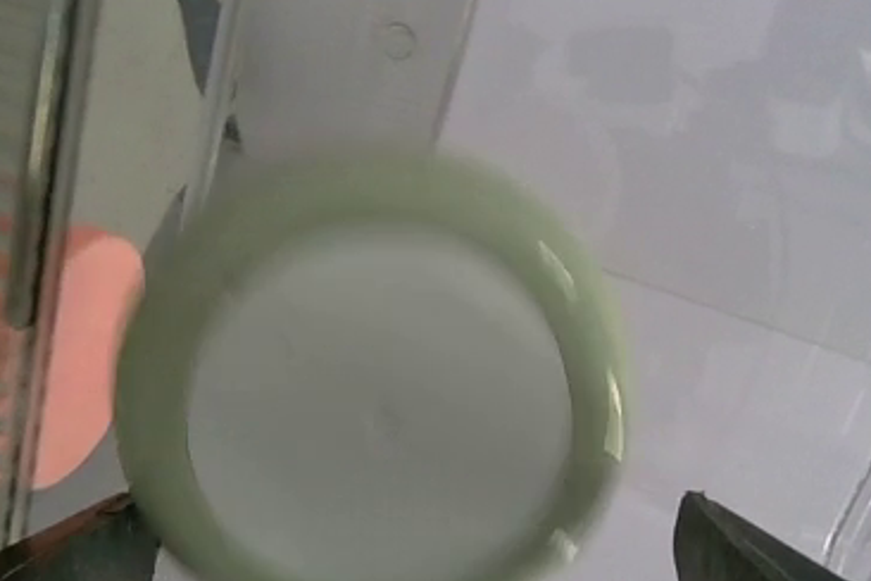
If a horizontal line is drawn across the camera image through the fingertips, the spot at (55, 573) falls below it.
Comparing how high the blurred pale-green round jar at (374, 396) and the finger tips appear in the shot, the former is higher.
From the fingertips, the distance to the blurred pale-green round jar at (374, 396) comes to 2.2 cm.
